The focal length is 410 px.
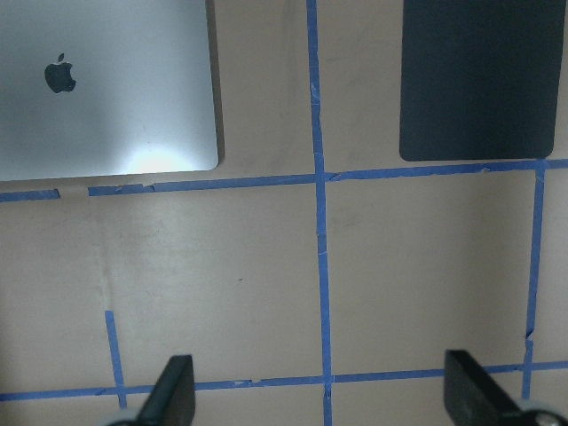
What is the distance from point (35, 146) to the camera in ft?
1.397

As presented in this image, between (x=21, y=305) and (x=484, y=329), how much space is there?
0.531 meters

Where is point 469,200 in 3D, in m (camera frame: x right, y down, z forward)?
(0.199, -0.014, 0.448)

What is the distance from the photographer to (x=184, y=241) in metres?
0.455

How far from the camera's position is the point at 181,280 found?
0.464 meters

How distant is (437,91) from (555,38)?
129mm

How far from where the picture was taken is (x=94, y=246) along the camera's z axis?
455 millimetres

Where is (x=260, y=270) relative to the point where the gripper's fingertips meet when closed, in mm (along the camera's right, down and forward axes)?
(-40, 6, 302)

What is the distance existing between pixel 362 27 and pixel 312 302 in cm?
29.7

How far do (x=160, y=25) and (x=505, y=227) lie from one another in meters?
0.419

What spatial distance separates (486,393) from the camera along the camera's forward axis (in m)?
0.114

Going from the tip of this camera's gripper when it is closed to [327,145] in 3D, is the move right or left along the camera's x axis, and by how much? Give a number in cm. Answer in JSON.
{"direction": "right", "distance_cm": 3.3}

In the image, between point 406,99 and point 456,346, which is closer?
point 406,99

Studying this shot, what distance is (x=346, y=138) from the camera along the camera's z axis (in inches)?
17.12

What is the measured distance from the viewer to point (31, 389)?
1.602 ft

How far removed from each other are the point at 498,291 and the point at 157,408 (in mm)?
452

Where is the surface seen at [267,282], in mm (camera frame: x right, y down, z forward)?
(-21, 78, 465)

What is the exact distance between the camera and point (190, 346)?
47.9 centimetres

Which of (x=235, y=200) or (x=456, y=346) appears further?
(x=456, y=346)

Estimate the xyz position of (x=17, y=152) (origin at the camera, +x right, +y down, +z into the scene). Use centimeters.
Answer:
(-27.9, -6.3, 42.7)

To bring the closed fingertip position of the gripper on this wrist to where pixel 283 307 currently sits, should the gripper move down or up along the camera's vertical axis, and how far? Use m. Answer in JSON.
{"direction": "down", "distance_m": 0.050}

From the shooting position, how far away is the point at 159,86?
1.362ft

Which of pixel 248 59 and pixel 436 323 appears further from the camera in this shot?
pixel 436 323

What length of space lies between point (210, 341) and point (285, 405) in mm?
120

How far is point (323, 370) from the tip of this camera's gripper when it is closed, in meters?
0.351
